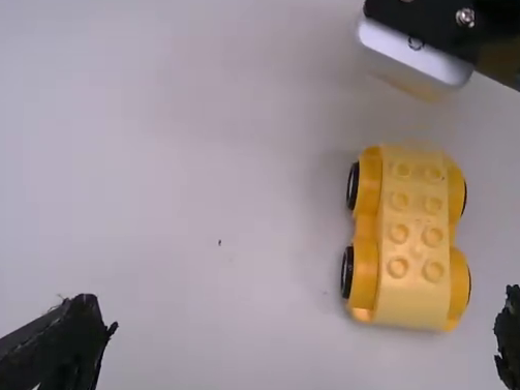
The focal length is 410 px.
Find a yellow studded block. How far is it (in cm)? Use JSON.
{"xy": [405, 276], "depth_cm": 18.6}
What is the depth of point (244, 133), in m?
0.257
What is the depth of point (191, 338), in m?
0.208
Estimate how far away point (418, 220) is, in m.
0.196
